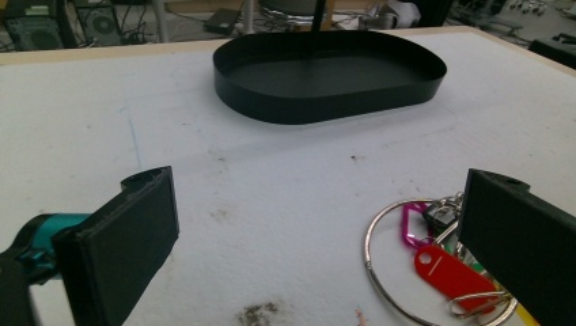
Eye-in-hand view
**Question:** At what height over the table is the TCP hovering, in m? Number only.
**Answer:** 0.087

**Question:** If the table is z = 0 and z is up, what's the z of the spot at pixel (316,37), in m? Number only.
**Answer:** 0.027

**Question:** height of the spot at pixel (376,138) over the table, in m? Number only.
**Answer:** 0.000

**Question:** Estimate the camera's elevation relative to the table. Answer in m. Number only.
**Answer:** 0.168

